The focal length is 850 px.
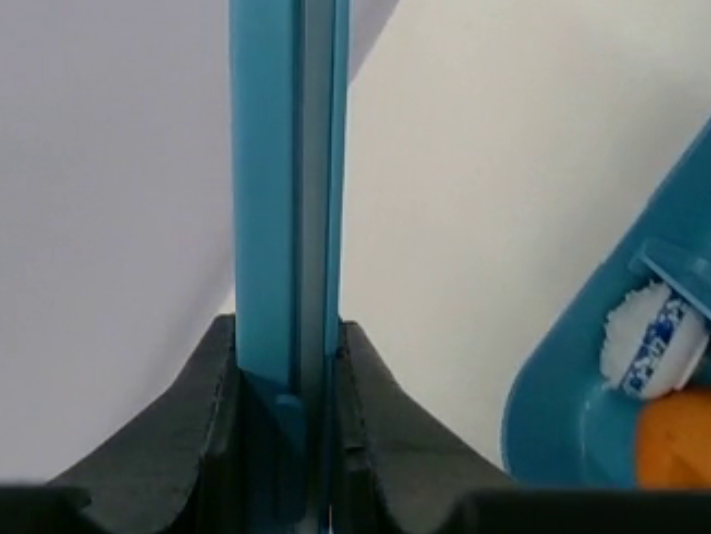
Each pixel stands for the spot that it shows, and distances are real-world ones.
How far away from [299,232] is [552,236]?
26.9 centimetres

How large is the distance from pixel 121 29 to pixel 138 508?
15.26 inches

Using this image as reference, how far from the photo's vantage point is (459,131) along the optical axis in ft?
1.362

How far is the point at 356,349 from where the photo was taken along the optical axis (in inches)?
5.00

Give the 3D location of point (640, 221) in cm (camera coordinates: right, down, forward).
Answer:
(9.1, -1.5, 27.8)

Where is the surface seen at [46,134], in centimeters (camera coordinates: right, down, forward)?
(-16.2, -7.0, 43.5)

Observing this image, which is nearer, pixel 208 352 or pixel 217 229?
pixel 208 352

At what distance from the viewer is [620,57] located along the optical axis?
1.150 feet

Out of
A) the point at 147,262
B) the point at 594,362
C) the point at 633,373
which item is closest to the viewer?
the point at 633,373

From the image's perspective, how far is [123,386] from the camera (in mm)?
571

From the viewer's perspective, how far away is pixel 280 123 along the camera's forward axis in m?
0.098

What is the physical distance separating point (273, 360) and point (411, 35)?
0.376 m

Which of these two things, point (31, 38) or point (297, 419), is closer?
point (297, 419)

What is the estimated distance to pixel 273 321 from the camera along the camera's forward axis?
0.358ft

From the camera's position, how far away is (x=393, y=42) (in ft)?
1.541

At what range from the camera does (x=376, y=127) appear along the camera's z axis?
467 mm

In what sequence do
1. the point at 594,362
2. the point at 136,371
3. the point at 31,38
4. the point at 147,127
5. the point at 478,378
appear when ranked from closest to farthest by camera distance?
the point at 594,362 → the point at 478,378 → the point at 31,38 → the point at 147,127 → the point at 136,371

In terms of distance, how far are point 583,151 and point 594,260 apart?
4.8 centimetres

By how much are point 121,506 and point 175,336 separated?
50.4 cm

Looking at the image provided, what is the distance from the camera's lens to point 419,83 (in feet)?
1.463

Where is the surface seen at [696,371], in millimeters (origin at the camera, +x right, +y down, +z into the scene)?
(114, 35, 293)

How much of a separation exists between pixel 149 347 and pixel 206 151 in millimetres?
150
